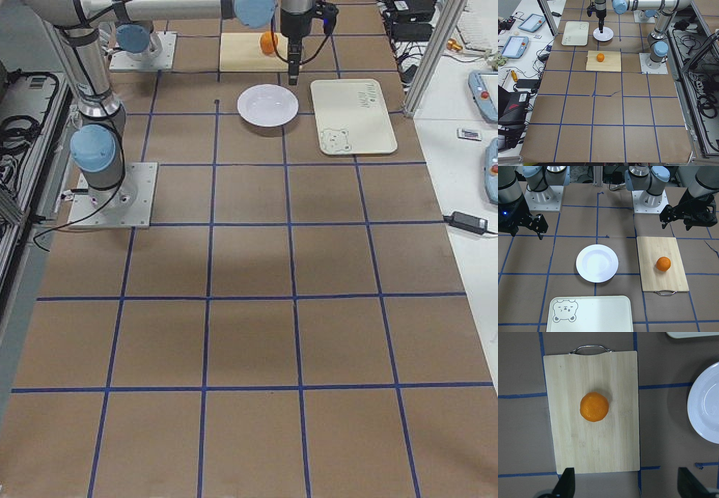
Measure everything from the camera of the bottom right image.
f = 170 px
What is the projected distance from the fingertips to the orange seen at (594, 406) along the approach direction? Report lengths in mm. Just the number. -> 236
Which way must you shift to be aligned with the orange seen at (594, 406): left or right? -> left
